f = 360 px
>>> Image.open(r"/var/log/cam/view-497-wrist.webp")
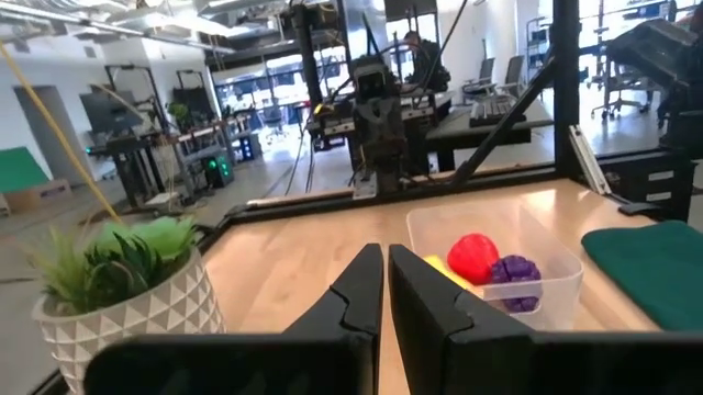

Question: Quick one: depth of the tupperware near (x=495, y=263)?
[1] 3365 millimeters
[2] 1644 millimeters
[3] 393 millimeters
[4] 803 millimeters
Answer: [3]

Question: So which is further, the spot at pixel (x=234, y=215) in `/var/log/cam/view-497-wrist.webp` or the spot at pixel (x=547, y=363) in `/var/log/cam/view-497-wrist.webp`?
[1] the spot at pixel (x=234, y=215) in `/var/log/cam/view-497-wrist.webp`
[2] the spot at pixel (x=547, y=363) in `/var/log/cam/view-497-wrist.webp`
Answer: [1]

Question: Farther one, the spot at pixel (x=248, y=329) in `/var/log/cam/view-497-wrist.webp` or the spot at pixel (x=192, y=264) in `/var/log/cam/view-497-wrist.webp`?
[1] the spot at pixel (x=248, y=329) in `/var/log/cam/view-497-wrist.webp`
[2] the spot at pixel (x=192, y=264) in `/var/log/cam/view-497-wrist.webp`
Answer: [1]

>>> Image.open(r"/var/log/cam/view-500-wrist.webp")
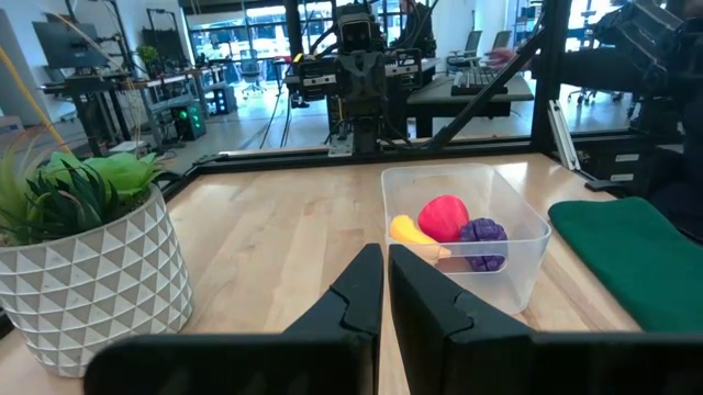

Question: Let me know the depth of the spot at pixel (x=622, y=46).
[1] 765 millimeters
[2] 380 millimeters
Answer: [1]

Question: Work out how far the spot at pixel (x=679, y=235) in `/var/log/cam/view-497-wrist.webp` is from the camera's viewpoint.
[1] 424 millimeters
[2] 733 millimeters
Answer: [1]

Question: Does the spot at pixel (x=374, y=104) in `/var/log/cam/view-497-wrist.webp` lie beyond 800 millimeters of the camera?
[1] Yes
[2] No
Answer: [2]

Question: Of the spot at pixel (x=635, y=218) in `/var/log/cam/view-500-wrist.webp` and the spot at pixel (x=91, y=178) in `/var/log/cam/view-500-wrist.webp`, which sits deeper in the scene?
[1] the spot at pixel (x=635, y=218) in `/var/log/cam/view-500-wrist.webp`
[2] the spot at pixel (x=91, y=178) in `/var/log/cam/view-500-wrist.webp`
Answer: [1]

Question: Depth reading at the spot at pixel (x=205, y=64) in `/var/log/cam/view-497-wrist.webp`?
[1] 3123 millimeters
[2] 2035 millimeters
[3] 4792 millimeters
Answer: [3]

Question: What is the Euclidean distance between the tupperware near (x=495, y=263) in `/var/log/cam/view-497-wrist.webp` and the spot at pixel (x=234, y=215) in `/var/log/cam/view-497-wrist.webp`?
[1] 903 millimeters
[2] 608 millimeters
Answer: [2]

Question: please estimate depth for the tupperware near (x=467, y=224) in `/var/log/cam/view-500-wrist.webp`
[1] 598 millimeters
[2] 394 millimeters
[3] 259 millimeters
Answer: [2]

